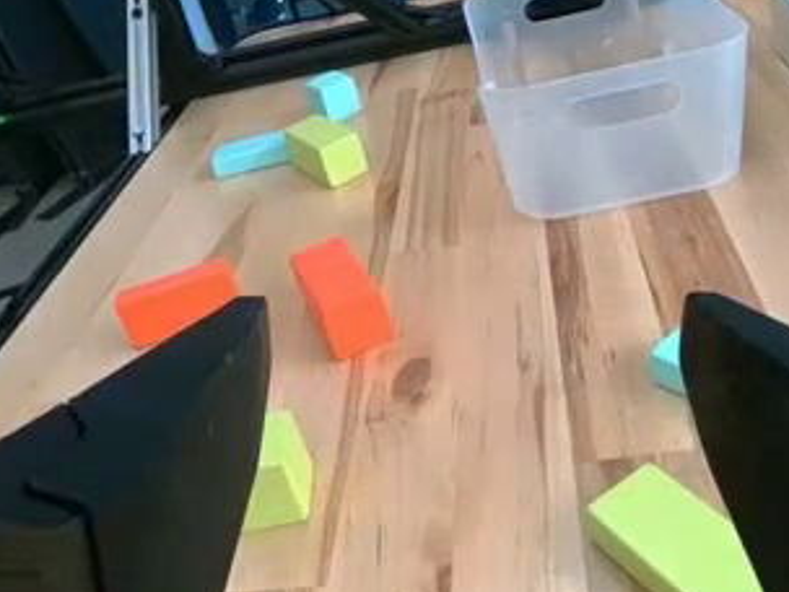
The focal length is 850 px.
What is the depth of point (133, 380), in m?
0.079
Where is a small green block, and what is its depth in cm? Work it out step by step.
Position in the image: (281, 492)
Opposite edges: (276, 525), (294, 418)
Size in the image = √((294 − 276)² + (525 − 418)²) = 109 px
Actual size ≈ 4.0 cm
Depth = focal length × actual size / size in the image = 850 × 4.0 / 109 = 31.2 cm
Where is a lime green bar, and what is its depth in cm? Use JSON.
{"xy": [663, 533], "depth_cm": 26.1}
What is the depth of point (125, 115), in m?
0.811
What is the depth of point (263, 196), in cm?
58.1
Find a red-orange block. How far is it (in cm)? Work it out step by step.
Position in the image: (341, 289)
Opposite edges: (315, 311), (375, 281)
Size in the image = √((375 − 315)² + (311 − 281)²) = 67 px
Actual size ≈ 3.2 cm
Depth = focal length × actual size / size in the image = 850 × 3.2 / 67 = 40.6 cm
